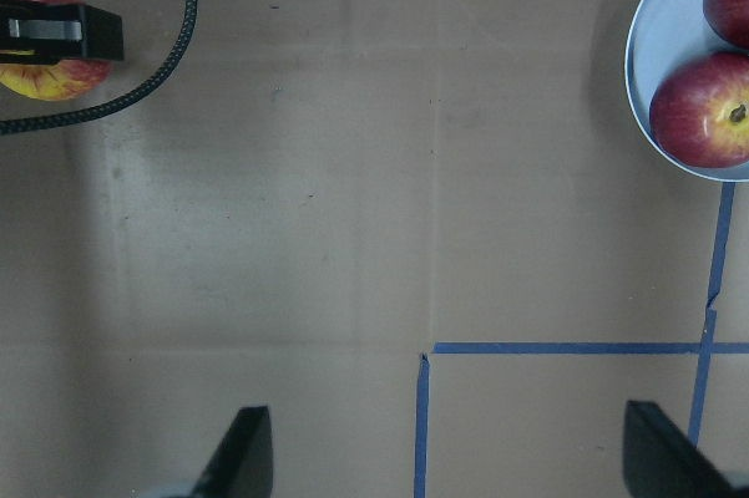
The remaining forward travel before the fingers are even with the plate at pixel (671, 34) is 0.283 metres.
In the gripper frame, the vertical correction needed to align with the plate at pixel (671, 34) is 0.159 metres up.
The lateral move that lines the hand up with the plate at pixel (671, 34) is 0.183 metres to the right.
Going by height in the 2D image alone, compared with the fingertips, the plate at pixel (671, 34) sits higher.
